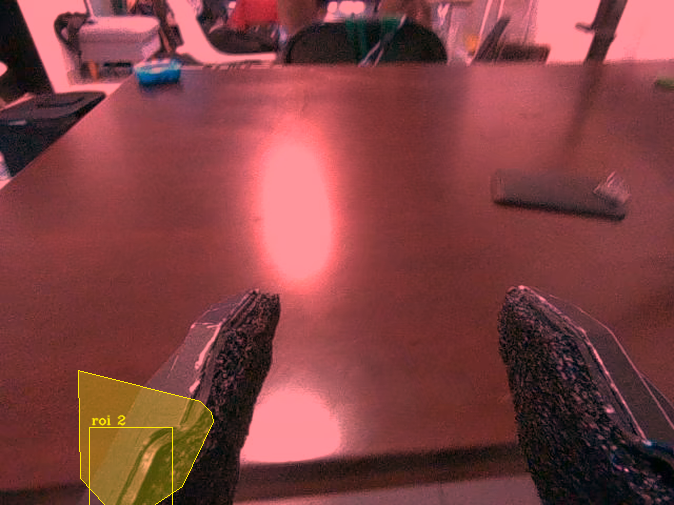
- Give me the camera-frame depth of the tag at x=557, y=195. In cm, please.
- 37.5 cm
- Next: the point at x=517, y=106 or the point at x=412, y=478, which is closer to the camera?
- the point at x=412, y=478
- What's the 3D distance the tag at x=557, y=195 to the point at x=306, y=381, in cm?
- 28.3 cm
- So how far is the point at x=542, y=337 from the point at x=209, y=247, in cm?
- 26.8 cm
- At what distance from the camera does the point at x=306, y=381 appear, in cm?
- 22.0 cm
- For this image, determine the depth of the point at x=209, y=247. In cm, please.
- 31.6 cm
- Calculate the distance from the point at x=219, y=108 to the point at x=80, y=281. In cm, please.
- 36.2 cm
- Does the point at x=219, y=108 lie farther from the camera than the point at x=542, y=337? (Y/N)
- Y
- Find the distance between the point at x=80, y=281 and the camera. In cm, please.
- 28.4 cm
